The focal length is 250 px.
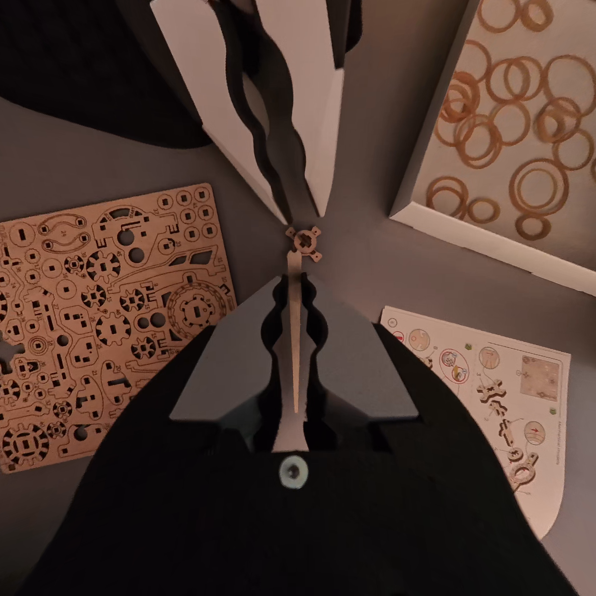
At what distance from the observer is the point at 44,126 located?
0.537ft

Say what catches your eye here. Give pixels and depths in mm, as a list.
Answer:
- flat wooden strip (295, 322): 166 mm

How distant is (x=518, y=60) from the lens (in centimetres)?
16.8

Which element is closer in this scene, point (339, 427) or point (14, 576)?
point (339, 427)

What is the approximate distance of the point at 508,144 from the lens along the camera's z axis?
171 millimetres

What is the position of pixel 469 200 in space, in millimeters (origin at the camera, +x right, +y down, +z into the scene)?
(119, -68, 174)

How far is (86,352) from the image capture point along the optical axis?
0.559 feet

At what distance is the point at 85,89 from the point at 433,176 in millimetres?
224

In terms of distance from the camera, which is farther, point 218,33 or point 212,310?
point 212,310

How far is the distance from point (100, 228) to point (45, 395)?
120mm

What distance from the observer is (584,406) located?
0.184 meters

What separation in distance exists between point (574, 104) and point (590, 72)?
0.025m

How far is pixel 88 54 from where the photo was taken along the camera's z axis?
0.146 m

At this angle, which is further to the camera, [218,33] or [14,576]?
[14,576]

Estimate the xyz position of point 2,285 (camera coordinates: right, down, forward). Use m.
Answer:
(-0.196, -0.008, 0.166)

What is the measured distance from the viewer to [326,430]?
0.179 metres

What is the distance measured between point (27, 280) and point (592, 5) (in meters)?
0.422

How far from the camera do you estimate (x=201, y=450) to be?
0.058m
